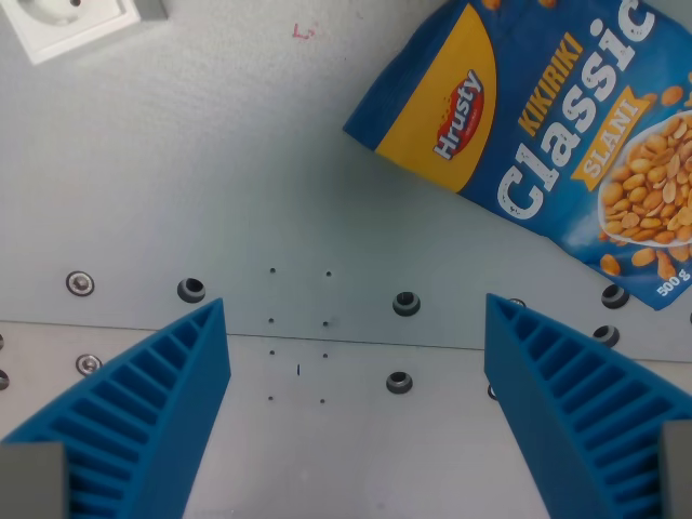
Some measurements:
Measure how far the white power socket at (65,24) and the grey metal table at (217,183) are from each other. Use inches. 3.8
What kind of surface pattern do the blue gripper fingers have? The blue fingers have a row of parallel ridges with dark gaps between them.
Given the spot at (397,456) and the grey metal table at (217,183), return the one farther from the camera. spot at (397,456)
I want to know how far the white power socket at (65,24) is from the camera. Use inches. 10.7
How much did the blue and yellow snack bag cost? Can't tell from the photo
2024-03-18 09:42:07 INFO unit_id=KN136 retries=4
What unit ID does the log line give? KN136
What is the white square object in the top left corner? A power socket
